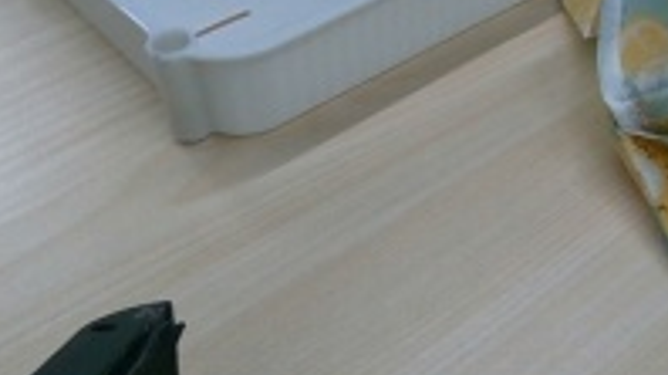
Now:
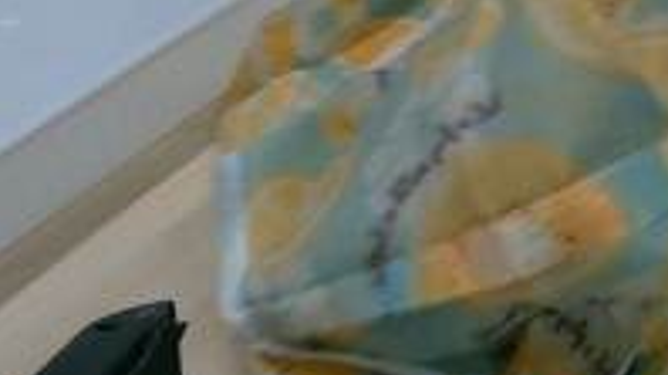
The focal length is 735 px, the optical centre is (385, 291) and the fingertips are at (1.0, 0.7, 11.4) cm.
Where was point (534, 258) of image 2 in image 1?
out of view
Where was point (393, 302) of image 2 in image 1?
out of view
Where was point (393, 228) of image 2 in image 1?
out of view
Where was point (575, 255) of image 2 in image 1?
out of view
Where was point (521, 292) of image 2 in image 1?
out of view
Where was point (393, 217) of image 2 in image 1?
out of view
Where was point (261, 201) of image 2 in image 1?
[630, 33]
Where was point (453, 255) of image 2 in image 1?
out of view
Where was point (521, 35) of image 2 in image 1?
out of view
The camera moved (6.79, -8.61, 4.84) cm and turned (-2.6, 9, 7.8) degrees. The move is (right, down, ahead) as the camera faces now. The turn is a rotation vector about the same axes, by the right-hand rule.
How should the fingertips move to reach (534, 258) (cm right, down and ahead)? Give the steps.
Same point in image 1: out of view, so can't triangulate
Estimated depth: about 16.1 cm
Right of the camera = (x - centre x) * depth / focal length = (534 - 385) * 16.1 / 735 = 3.3 cm
Down from the camera = (y - centre y) * depth / focal length = (258 - 291) * 16.1 / 735 = -0.7 cm
Offset = (right, down, depth) - fingertips = (3.3, -0.7, 16.1) - (1.0, 0.7, 11.4) = (2.3, -1.4, 4.7) cm
Between the fingers? no
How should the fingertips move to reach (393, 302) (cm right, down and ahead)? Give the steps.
Same point in image 1: out of view, so can't triangulate
Estimated depth: about 17.3 cm
Right of the camera = (x - centre x) * depth / focal length = (393 - 385) * 17.3 / 735 = 0.2 cm
Down from the camera = (y - centre y) * depth / focal length = (302 - 291) * 17.3 / 735 = 0.3 cm
Offset = (right, down, depth) - fingertips = (0.2, 0.3, 17.3) - (1.0, 0.7, 11.4) = (-0.8, -0.4, 5.9) cm
Between the fingers? no
